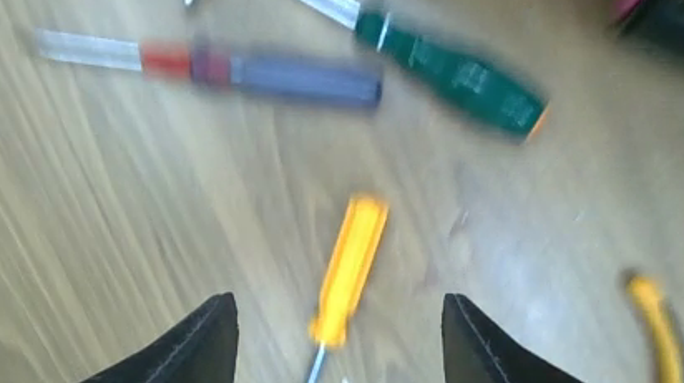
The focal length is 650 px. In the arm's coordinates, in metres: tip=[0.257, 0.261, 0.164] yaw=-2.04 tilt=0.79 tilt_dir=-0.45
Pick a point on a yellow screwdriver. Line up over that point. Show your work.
Yellow screwdriver: pixel (366, 216)
Spot straight below the gripper: (356, 244)
Gap right in the picture: about 0.005 m
Gap up in the picture: about 0.013 m
Picture right, in the arm's axes = (cos(yaw), sin(yaw)) = (cos(-2.04), sin(-2.04)) = (-0.452, -0.892)
Picture up, in the arm's axes = (-sin(yaw), cos(yaw)) = (0.892, -0.452)
Move = gap right * picture right + gap up * picture up = 0.005 * (-0.452, -0.892) + 0.013 * (0.892, -0.452) = (0.009, -0.010) m
Target = tip + move = (0.257, 0.261) + (0.009, -0.010) = (0.266, 0.251) m
Length of the move = sqrt(0.009^2 + (-0.010)^2) = 0.013 m
Lined up to begin with (within 0.02 m)? 0.013 < 0.02, so yes
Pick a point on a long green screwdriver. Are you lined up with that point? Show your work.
Long green screwdriver: pixel (465, 78)
Spot straight below the gripper: (356, 244)
Gap right in the picture: about 0.046 m
Gap up in the picture: about 0.069 m
Picture right, in the arm's axes = (cos(yaw), sin(yaw)) = (cos(-2.04), sin(-2.04)) = (-0.452, -0.892)
Picture up, in the arm's axes = (-sin(yaw), cos(yaw)) = (0.892, -0.452)
Move = gap right * picture right + gap up * picture up = 0.046 * (-0.452, -0.892) + 0.069 * (0.892, -0.452) = (0.041, -0.072) m
Target = tip + move = (0.257, 0.261) + (0.041, -0.072) = (0.298, 0.189) m
Length of the move = sqrt(0.041^2 + (-0.072)^2) = 0.083 m
Lined up (within 0.02 m)? 0.083 >= 0.02, so no
